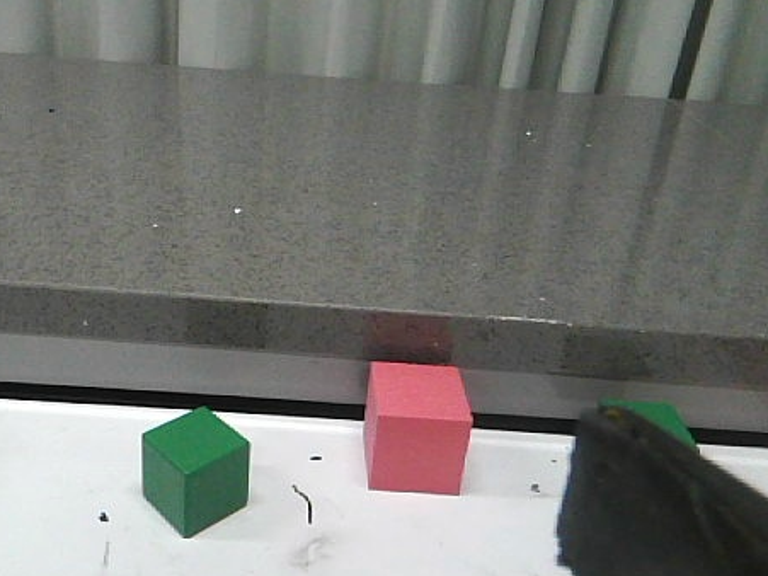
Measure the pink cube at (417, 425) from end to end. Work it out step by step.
Real size ≈ 8.1 cm
Edges: (413, 492), (421, 366)
Size in the image = √((421 − 413)² + (492 − 366)²) = 126 px
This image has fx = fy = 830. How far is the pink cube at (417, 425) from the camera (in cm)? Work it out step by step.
Depth = focal length × real size / size in the image = 830 × 8.1 / 126 = 53.4 cm
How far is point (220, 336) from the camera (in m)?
0.585
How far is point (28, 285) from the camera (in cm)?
57.3
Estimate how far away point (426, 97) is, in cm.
105.0
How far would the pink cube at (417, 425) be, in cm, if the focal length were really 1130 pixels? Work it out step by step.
Depth = focal length × real size / size in the image = 1130 × 8.1 / 126 = 72.6 cm
